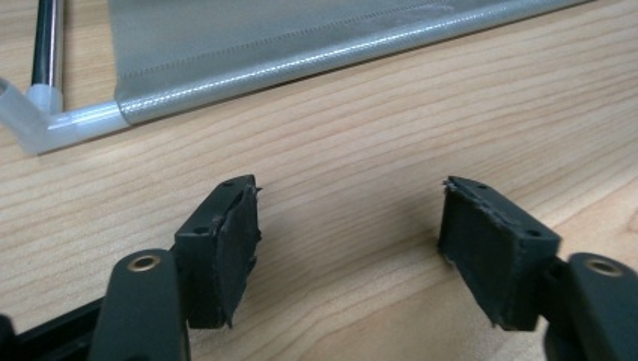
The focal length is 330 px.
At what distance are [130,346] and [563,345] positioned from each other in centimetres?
7.3

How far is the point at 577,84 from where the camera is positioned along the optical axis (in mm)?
143

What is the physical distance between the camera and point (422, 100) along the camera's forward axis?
138mm

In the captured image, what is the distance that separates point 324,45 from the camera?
0.148 metres

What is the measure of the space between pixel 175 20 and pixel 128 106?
0.211ft

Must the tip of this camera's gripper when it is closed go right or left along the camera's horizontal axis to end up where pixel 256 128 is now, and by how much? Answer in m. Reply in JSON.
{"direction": "left", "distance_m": 0.035}

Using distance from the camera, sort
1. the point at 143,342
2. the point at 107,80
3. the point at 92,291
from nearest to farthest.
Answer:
the point at 143,342 < the point at 92,291 < the point at 107,80

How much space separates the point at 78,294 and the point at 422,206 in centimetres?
11.2

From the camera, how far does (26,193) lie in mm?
115

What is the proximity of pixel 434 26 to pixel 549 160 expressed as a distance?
8.0 centimetres

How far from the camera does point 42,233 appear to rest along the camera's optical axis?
0.352 ft

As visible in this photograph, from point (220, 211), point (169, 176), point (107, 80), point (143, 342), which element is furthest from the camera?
point (107, 80)

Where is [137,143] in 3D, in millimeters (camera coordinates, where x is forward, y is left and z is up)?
(126, 70, 14)

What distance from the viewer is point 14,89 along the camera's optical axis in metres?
0.107

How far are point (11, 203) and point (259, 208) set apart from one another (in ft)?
0.284

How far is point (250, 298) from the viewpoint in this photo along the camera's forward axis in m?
0.097

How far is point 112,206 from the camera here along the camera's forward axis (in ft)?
0.369

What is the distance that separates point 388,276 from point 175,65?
0.124 meters

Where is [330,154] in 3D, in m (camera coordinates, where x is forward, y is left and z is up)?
(0.124, -0.004, 0.010)

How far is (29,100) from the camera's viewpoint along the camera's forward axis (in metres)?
0.115

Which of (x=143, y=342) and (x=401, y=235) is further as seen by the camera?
(x=401, y=235)

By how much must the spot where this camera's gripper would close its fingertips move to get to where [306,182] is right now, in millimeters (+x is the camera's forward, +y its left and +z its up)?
(4, 14, 7)

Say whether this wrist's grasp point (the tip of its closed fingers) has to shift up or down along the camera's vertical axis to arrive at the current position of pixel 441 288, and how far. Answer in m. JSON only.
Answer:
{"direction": "down", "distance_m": 0.025}

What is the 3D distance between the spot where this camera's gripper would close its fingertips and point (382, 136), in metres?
0.033

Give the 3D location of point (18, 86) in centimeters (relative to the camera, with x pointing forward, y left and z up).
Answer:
(14.0, 13.0, 4.1)

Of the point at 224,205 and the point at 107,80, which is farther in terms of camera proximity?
the point at 107,80

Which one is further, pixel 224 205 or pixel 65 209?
pixel 65 209
